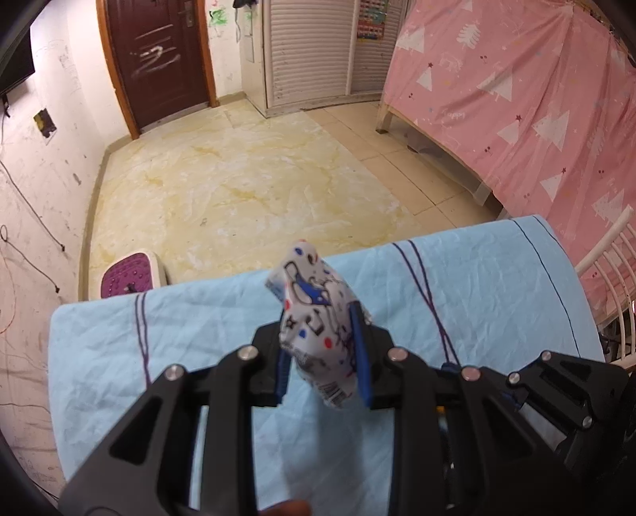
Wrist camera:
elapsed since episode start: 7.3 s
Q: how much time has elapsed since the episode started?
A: 7.3 s
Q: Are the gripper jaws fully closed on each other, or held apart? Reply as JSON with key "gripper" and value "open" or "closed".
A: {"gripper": "open"}
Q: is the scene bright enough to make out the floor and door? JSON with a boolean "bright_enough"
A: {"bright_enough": true}
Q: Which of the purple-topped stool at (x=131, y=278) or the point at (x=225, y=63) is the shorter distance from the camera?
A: the purple-topped stool at (x=131, y=278)
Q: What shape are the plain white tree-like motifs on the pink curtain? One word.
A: Triangular
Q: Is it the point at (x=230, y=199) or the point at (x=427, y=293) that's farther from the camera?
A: the point at (x=230, y=199)
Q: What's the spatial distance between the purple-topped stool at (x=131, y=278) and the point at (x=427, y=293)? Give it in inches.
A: 43.2 inches
